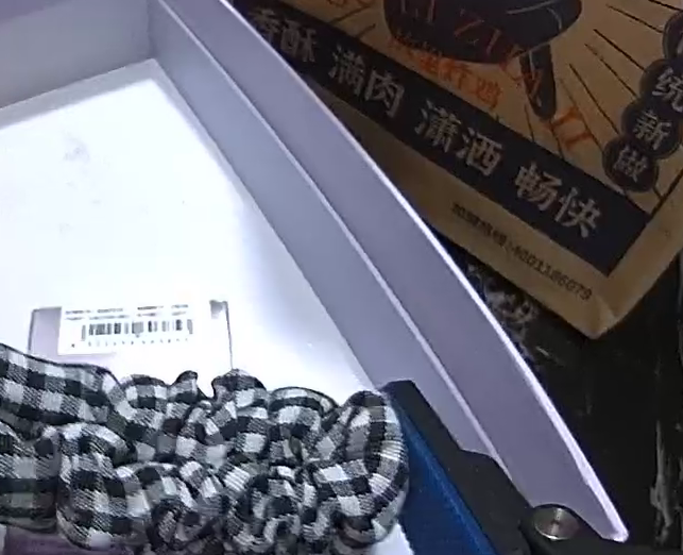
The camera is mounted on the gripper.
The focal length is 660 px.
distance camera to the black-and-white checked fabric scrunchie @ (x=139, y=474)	0.094 m.
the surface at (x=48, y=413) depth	0.095 m.
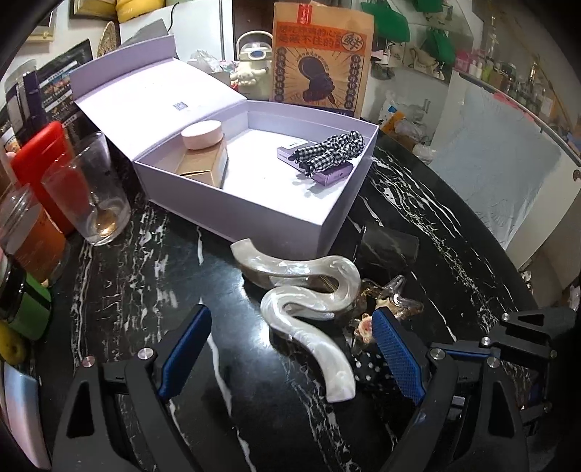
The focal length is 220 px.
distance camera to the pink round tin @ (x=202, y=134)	0.213 m.
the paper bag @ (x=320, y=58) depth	0.248 m.
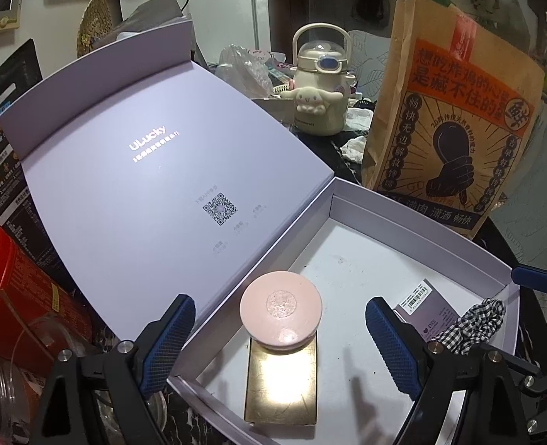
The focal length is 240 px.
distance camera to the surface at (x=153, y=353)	0.067 m.
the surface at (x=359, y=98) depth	0.509 m.
